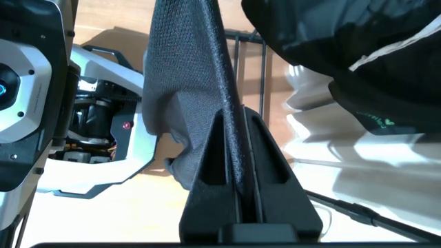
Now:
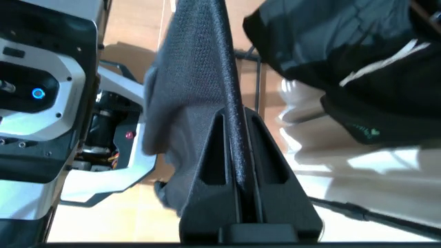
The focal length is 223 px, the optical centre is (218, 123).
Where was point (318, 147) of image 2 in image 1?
[326, 135]
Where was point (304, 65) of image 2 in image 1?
[310, 47]
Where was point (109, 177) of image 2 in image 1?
[107, 168]
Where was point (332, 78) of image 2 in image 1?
[341, 62]
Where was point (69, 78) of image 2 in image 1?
[32, 72]
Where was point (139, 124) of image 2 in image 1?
[136, 114]
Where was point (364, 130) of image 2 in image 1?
[376, 120]
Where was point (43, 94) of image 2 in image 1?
[3, 89]
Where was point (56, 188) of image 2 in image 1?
[22, 195]
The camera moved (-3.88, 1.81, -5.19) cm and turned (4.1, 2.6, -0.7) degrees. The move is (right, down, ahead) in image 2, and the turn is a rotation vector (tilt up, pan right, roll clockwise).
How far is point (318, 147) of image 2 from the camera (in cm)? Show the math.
In image 1: (326, 135)
Lens distortion: small
With the camera's turn undone = (326, 135) rotated by (-4.1, -2.6, 0.7) degrees = (314, 152)
Disparity in y = 152 - 147 = 5 px, too small to triangulate
Estimated depth ~ 106.2 cm
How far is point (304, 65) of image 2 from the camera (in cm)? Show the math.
In image 1: (310, 47)
Lens distortion: small
With the camera's turn undone = (310, 47) rotated by (-4.1, -2.6, 0.7) degrees = (297, 67)
Disparity in x = 297 - 304 = -7 px, too small to triangulate
Estimated depth ~ 56.3 cm
